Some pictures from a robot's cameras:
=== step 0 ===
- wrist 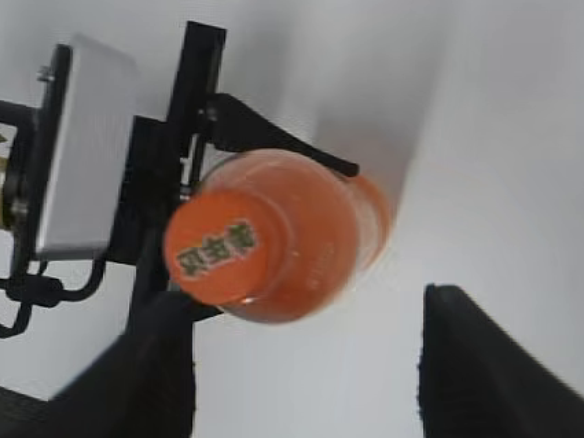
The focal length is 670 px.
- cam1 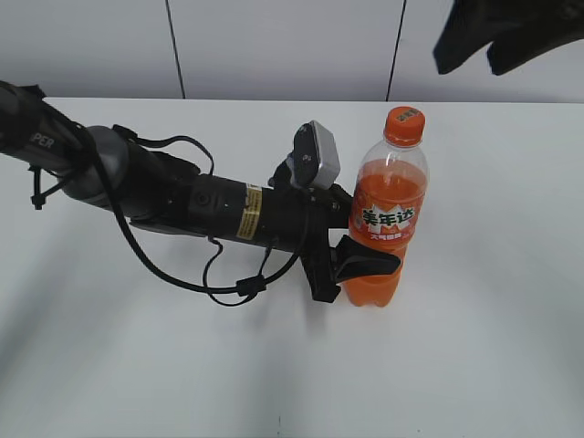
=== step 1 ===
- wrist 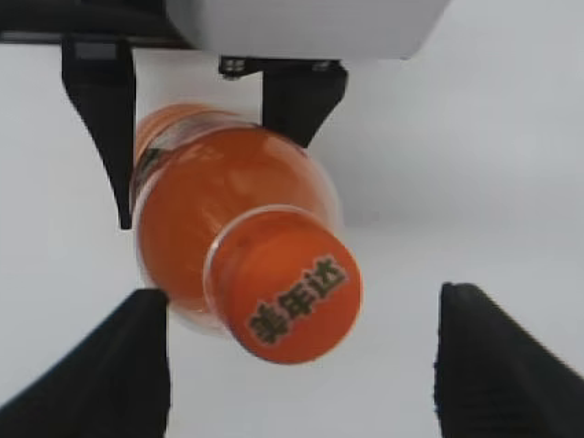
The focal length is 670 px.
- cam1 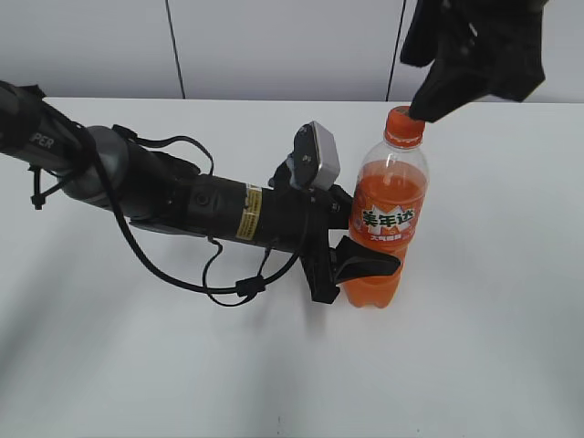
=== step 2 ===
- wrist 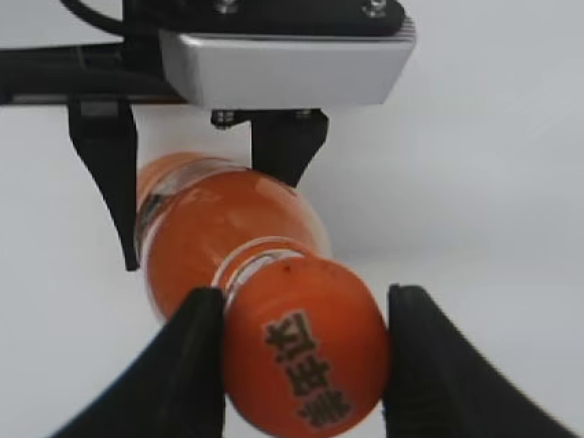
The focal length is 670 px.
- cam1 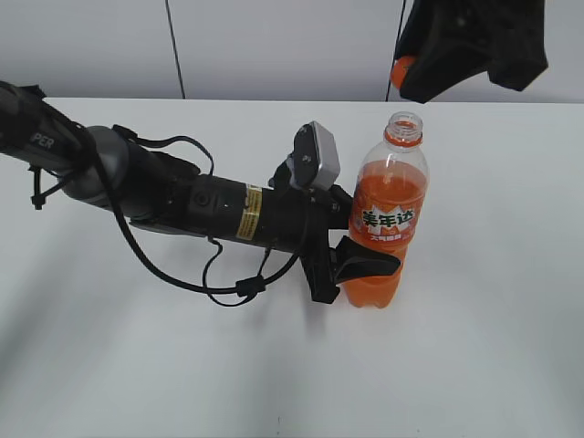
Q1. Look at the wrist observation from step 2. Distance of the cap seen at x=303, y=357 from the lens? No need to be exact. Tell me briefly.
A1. Roughly 11 cm from the viewpoint.

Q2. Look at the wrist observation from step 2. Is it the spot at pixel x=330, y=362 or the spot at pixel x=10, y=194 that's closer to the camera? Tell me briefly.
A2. The spot at pixel x=330, y=362, it seems.

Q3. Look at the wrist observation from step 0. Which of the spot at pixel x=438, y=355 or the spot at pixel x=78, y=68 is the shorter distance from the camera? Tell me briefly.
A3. It looks like the spot at pixel x=438, y=355 is nearer.

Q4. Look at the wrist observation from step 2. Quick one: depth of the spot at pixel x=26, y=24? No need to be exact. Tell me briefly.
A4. Roughly 36 cm from the viewpoint.

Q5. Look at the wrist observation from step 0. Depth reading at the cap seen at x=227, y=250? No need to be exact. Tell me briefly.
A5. It's roughly 17 cm from the lens.

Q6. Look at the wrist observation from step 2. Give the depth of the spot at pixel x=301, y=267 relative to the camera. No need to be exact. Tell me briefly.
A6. The spot at pixel x=301, y=267 sits about 12 cm away.

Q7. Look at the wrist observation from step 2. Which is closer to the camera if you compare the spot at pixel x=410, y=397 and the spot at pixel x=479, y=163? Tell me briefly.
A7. The spot at pixel x=410, y=397 is closer to the camera.

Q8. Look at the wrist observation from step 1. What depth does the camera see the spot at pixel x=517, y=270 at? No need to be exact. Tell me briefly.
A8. It's roughly 42 cm from the lens.

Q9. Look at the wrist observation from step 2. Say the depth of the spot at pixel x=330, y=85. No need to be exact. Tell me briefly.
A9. It's about 20 cm away.

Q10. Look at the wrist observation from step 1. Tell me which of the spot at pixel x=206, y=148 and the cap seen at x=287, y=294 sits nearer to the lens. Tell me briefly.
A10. the cap seen at x=287, y=294

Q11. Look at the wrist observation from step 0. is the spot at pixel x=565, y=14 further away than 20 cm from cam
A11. Yes.

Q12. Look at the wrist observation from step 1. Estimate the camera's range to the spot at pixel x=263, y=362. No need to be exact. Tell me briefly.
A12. The spot at pixel x=263, y=362 sits about 39 cm away.

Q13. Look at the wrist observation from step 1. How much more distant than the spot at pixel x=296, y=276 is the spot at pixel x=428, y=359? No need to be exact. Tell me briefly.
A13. My estimate is 28 cm.

